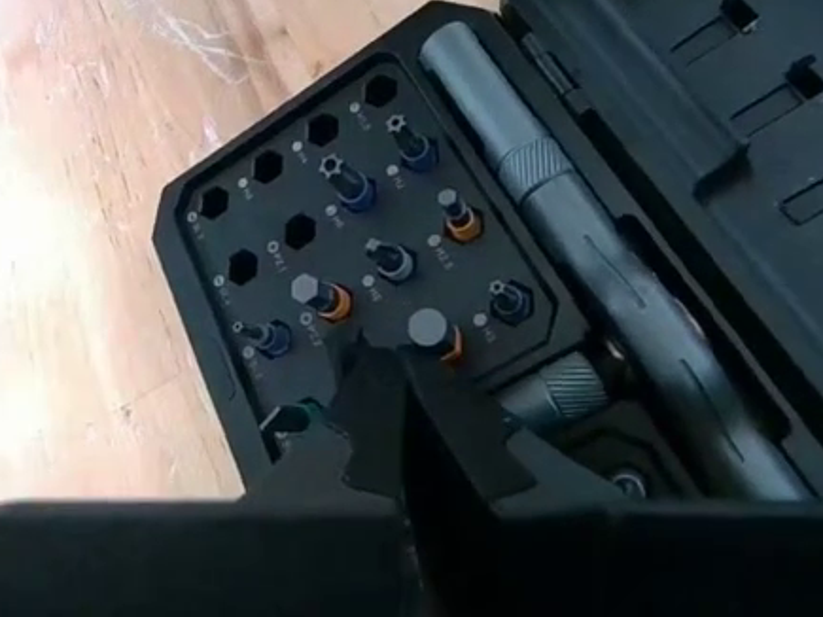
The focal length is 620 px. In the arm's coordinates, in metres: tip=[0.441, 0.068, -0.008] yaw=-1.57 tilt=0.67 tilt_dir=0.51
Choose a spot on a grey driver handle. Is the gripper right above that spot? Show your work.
Grey driver handle: at (663, 351)
Where the gripper would land: (444, 388)
Error right in the image: about 0.042 m
Error up in the image: about 0.005 m
Image right, in the arm's axes = (cos(yaw), sin(yaw)) = (cos(-1.57), sin(-1.57)) = (0.001, -1.000)
Image up, in the arm's axes = (-sin(yaw), cos(yaw)) = (1.000, 0.001)
Move = error right * image right + error up * image up = 0.042 * (0.001, -1.000) + 0.005 * (1.000, 0.001) = (0.005, -0.042) m
Goal = tip + move = (0.441, 0.068) + (0.005, -0.042) = (0.446, 0.026) m
Length of the move = sqrt(0.005^2 + (-0.042)^2) = 0.042 m
Lined up (within 0.02 m)? 0.042 >= 0.02, so no
